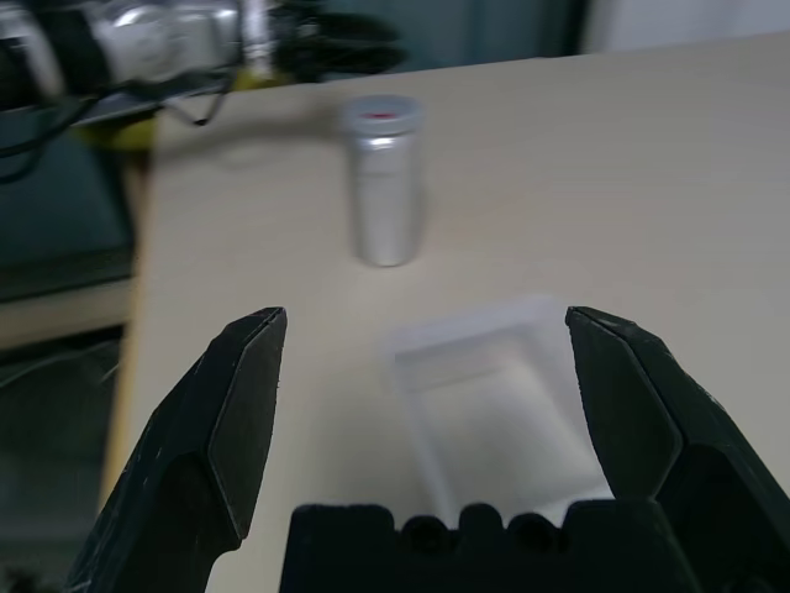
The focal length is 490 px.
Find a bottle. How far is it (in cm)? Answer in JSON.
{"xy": [384, 179], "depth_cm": 33.2}
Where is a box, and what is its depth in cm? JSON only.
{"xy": [494, 395], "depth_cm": 26.5}
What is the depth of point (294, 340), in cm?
30.6
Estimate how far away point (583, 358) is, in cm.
11.7
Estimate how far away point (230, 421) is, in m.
0.084
